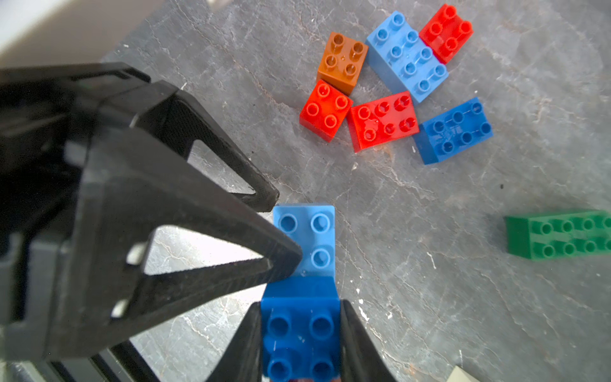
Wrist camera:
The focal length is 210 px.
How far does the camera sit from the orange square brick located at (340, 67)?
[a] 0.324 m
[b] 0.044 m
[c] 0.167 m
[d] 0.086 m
c
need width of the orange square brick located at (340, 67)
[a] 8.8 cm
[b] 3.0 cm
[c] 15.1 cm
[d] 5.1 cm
b
